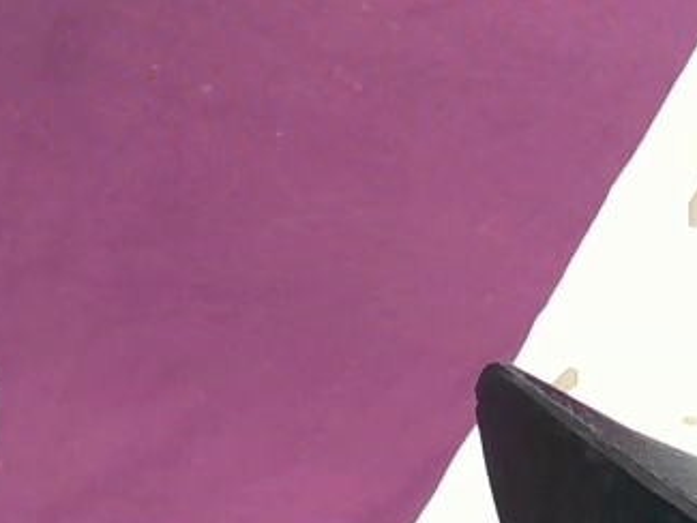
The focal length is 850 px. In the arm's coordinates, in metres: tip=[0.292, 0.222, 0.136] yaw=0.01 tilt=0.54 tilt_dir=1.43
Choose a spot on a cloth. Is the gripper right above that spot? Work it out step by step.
Cloth: at (204, 93)
Where the gripper would land: (204, 209)
Error right in the picture ≈ 0.001 m
Error up in the picture ≈ 0.036 m
Picture right, in the arm's axes = (cos(yaw), sin(yaw)) = (cos(0.01), sin(0.01)) = (1.000, 0.010)
Picture up, in the arm's axes = (-sin(yaw), cos(yaw)) = (-0.010, 1.000)
Move = error right × picture right + error up × picture up = 0.001 × (1.000, 0.010) + 0.036 × (-0.010, 1.000) = (0.001, 0.036) m
Target = tip + move = (0.292, 0.222) + (0.001, 0.036) = (0.293, 0.258) m
Length of the move = √(0.001² + 0.036²) = 0.036 m
Lined up (within 0.02 m)? 0.036 ≥ 0.02, so no
